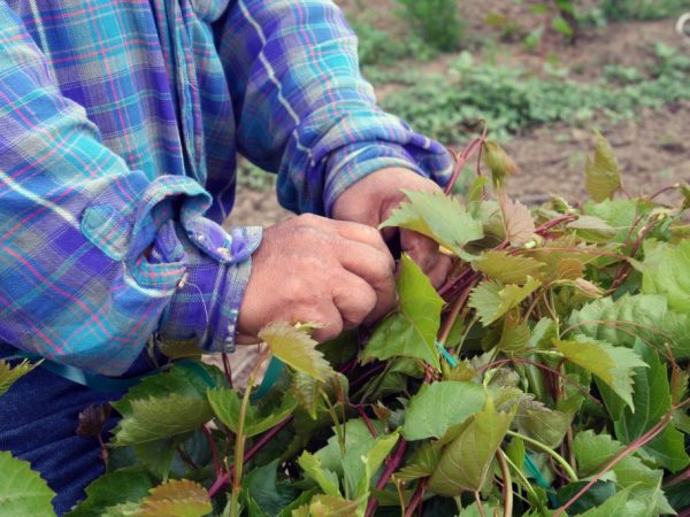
- What width must the gripper clear to close on the shirt cuff at pixel x=206, y=282? Round it. Say it as you would aloud.
- nine centimetres
- Give the true size of the green leaf at pixel x=167, y=403 along its longest axis. Round it. Say it as you would aloud.
- nine centimetres
